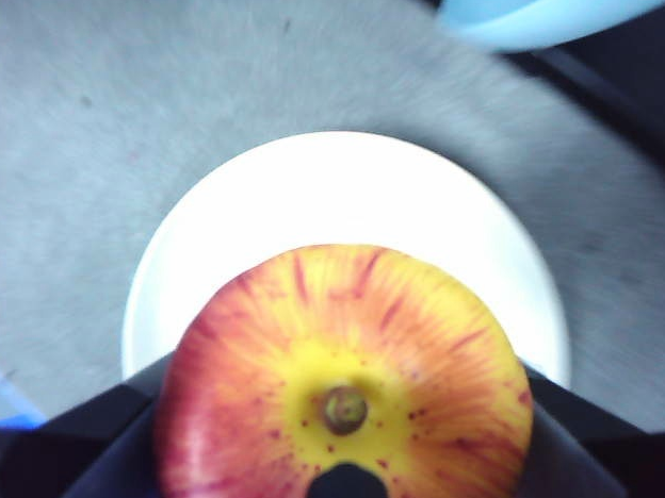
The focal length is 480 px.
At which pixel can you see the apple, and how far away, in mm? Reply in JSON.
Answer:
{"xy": [346, 394], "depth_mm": 82}

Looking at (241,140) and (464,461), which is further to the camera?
(241,140)

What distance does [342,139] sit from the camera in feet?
0.752

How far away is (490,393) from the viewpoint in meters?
0.085

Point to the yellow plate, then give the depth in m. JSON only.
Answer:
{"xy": [341, 218], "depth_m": 0.249}

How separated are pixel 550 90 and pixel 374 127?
0.296ft

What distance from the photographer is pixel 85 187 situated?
27.3cm

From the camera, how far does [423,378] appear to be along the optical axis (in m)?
0.084

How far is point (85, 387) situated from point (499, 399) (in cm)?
25.1

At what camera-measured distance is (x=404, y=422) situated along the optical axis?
0.083 metres

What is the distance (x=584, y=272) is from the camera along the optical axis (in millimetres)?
235

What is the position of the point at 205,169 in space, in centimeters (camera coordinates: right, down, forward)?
(-7.0, -4.3, 26.4)

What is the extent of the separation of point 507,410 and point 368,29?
22.5cm

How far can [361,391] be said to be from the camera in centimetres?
8.4

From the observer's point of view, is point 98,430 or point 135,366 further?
point 135,366

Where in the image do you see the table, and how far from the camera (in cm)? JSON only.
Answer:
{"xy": [118, 134], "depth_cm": 27.2}

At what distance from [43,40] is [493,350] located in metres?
0.310

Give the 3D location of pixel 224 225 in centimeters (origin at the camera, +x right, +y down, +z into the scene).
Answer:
(-5.6, -1.2, 24.8)

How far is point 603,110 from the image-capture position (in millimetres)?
229

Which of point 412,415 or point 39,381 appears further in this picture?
point 39,381
